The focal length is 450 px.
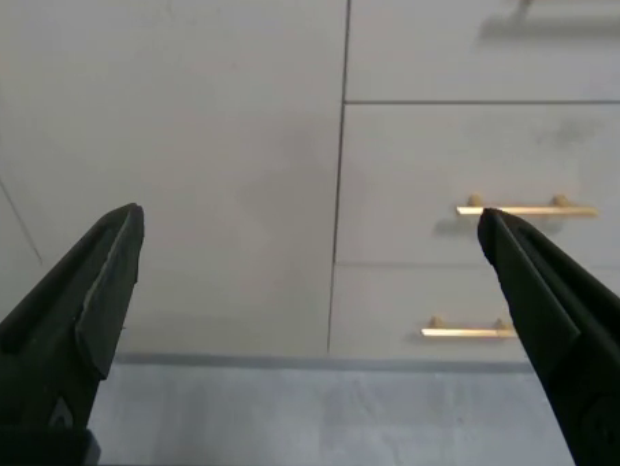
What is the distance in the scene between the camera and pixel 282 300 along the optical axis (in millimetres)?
615

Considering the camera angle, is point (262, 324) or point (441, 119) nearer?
point (441, 119)

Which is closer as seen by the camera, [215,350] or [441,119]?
[441,119]

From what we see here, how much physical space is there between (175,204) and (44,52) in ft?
0.651

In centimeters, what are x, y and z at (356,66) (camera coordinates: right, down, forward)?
(4.2, -15.1, 40.8)

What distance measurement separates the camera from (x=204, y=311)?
63.7cm

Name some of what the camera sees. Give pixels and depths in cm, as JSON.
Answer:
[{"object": "drawers", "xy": [502, 148], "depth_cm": 46.5}]

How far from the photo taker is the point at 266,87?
1.375ft

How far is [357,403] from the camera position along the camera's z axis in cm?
75.0

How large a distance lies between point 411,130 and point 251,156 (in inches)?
6.47

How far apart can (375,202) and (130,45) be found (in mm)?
293

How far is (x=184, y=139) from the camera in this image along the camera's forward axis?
1.493 ft

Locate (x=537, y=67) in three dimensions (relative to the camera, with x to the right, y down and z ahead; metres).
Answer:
(0.204, -0.149, 0.414)

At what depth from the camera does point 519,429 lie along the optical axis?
73.4 centimetres

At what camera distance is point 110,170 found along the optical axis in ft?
1.583

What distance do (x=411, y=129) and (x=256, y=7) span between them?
7.28 inches

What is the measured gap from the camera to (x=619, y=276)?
0.595m

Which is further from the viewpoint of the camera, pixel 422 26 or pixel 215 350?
pixel 215 350
